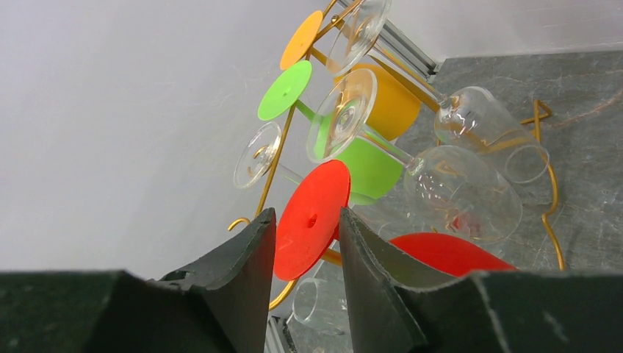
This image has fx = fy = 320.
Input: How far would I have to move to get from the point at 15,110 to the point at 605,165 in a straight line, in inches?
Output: approx. 32.9 in
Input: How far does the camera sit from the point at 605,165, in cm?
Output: approx. 36.4 cm
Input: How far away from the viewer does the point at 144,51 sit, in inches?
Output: approx. 21.8 in
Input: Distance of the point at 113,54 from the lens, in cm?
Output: approx. 53.8 cm
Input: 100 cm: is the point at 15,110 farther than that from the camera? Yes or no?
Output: no
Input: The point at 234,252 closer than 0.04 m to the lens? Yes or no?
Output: no
